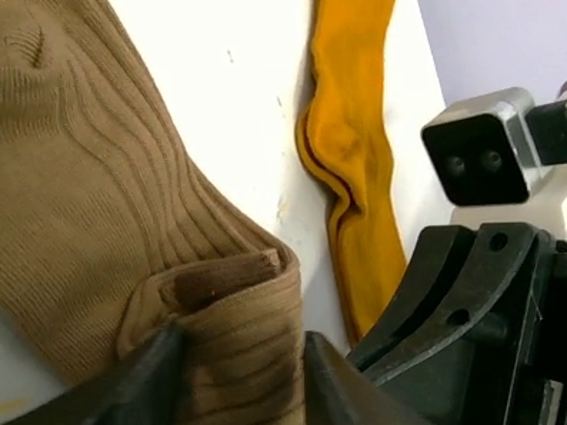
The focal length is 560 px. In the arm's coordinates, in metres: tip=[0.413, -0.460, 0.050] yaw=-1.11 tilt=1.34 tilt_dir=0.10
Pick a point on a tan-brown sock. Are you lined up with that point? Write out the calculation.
Tan-brown sock: at (22, 144)
Going straight down, the gripper lands at: (239, 342)
Offset right in the picture ≈ -0.055 m
Offset up in the picture ≈ 0.041 m
Picture right, in the arm's axes = (cos(yaw), sin(yaw)) = (cos(-1.11), sin(-1.11)) = (0.445, -0.896)
Picture up, in the arm's axes = (-sin(yaw), cos(yaw)) = (0.896, 0.445)
Move = offset right * picture right + offset up * picture up = -0.055 * (0.445, -0.896) + 0.041 * (0.896, 0.445) = (0.012, 0.068) m
Goal = tip + move = (0.413, -0.460) + (0.012, 0.068) = (0.425, -0.392) m
Length of the move = sqrt(0.012^2 + 0.068^2) = 0.069 m
Lined up (within 0.02 m)? 0.069 >= 0.02, so no
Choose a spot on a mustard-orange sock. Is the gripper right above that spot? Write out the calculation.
Mustard-orange sock: at (357, 144)
Going straight down, the gripper lands at: (239, 342)
Offset right in the picture ≈ 0.115 m
Offset up in the picture ≈ 0.114 m
Picture right, in the arm's axes = (cos(yaw), sin(yaw)) = (cos(-1.11), sin(-1.11)) = (0.445, -0.896)
Picture up, in the arm's axes = (-sin(yaw), cos(yaw)) = (0.896, 0.445)
Move = offset right * picture right + offset up * picture up = 0.115 * (0.445, -0.896) + 0.114 * (0.896, 0.445) = (0.153, -0.052) m
Goal = tip + move = (0.413, -0.460) + (0.153, -0.052) = (0.566, -0.512) m
Length of the move = sqrt(0.153^2 + (-0.052)^2) = 0.162 m
Lined up (within 0.02 m)? 0.162 >= 0.02, so no
